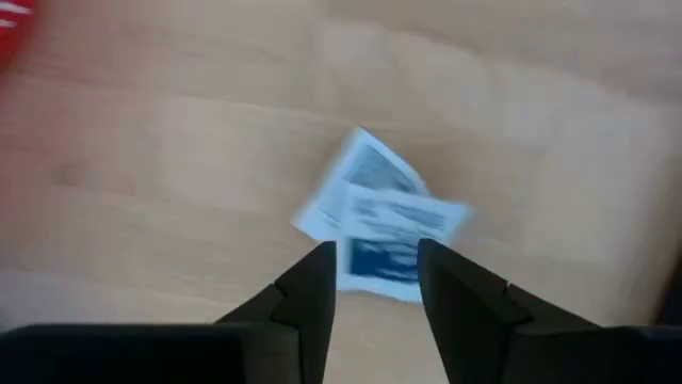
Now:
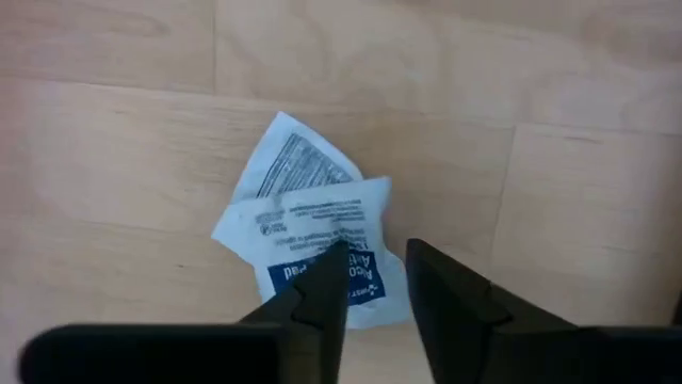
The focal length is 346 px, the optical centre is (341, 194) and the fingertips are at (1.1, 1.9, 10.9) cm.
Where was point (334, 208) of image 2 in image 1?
[394, 205]
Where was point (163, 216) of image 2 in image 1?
[259, 202]
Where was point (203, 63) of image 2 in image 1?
[302, 86]
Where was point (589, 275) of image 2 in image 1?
[597, 262]
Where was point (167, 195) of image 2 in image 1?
[264, 187]
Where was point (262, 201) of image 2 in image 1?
[341, 195]
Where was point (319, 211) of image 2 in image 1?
[382, 207]
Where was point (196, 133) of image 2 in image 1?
[291, 141]
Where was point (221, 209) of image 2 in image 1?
[305, 200]
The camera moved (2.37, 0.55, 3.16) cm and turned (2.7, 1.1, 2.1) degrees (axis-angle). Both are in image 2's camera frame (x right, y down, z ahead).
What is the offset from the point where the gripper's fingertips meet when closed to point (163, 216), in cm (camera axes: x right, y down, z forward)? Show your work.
Same point in image 1: (259, 202)
Lens distortion: small
Without the rotation = (259, 202) rotated by (-2.7, -1.1, -2.1) degrees = (252, 222)
Parallax in x = 252 − 163 = 89 px
Pixels from centre = 252 − 341 = -89 px
Depth = (focal length × move right − pixels from centre × move ahead) / parallax = (346 × 2.37 − (-89) × 3.16) / 89 = (820.02 − (-281.24)) / 89 = 1101.26 / 89 = 12.4 cm
Right of the camera = (x − centre x) × depth / focal length = (163 − 341) × 12.4 / 346 = -6.4 cm
Down from the camera = (y − centre y) × depth / focal length = (216 − 194) × 12.4 / 346 = 0.8 cm
From the fingertips = (right, down, depth) − fingertips = (-6.4, 0.8, 12.4) − (1.1, 1.9, 10.9) = (-7.5, -1.1, 1.5) cm
Between the fingers? no
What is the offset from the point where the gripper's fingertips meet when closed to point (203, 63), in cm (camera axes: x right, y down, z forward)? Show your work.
Same point in image 1: (302, 86)
Lens distortion: small
Without the rotation = (302, 86) rotated by (-2.7, -1.1, -2.1) degrees = (292, 105)
Parallax in x = 292 − 203 = 89 px
Pixels from centre = 292 − 341 = -49 px
Depth = (focal length × move right − pixels from centre × move ahead) / parallax = (346 × 2.37 − (-49) × 3.16) / 89 = (820.02 − (-154.84)) / 89 = 974.86 / 89 = 11.0 cm
Right of the camera = (x − centre x) × depth / focal length = (203 − 341) × 11.0 / 346 = -4.4 cm
Down from the camera = (y − centre y) × depth / focal length = (63 − 194) × 11.0 / 346 = -4.2 cm
From the fingertips = (right, down, depth) − fingertips = (-4.4, -4.2, 11.0) − (1.1, 1.9, 10.9) = (-5.5, -6.1, 0.1) cm
Between the fingers? no
